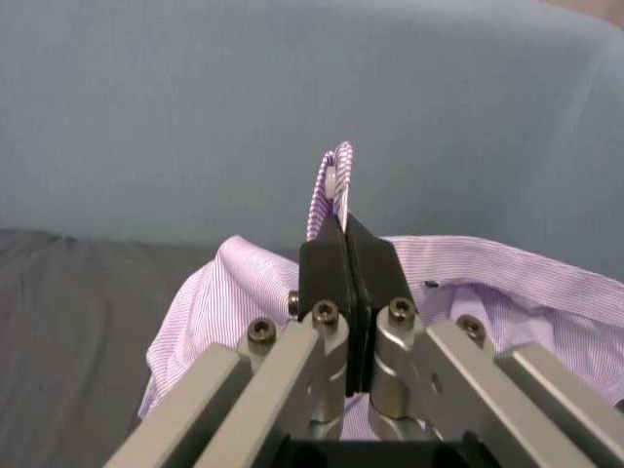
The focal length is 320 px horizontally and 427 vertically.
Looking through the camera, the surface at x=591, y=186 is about 0.574 meters away.
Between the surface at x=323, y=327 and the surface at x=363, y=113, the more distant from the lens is the surface at x=363, y=113.
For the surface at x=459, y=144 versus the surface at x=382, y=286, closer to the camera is the surface at x=382, y=286.
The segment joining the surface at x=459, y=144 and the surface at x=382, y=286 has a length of 0.576 meters.
